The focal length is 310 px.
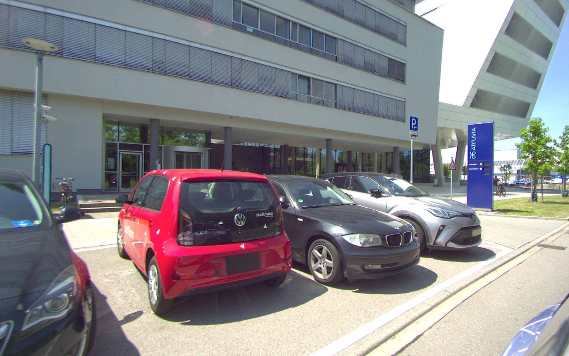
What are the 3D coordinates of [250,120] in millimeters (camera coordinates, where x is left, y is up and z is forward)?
(2099, 3434, 19117)

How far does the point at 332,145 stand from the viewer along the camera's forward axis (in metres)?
28.6

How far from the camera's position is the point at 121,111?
1519cm

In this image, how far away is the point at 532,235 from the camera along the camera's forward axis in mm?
8234

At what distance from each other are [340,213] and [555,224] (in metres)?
10.4

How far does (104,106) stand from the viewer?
14.8m

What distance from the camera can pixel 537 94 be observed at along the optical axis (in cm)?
4225

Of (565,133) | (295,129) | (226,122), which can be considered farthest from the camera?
(565,133)

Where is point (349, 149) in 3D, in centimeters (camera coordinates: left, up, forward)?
(-683, 293, 3262)

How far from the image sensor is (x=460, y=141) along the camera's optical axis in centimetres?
4749

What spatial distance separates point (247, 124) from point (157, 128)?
5247 mm

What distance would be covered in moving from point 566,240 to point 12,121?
20006 mm

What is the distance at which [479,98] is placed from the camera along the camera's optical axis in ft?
121

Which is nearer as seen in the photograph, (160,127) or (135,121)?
(135,121)

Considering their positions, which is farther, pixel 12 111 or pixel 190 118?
pixel 190 118

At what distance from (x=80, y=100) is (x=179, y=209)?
14.5 meters

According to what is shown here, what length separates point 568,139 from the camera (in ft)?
81.0

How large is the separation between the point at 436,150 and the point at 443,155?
1.20 metres

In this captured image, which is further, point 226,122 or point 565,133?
point 565,133

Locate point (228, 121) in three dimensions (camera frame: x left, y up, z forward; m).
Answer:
(3.30, 3.23, 18.25)

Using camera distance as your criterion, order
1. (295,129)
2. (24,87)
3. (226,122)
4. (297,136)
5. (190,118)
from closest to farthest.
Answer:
1. (24,87)
2. (190,118)
3. (226,122)
4. (295,129)
5. (297,136)

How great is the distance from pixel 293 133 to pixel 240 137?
459cm

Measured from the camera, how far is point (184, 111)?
55.2ft
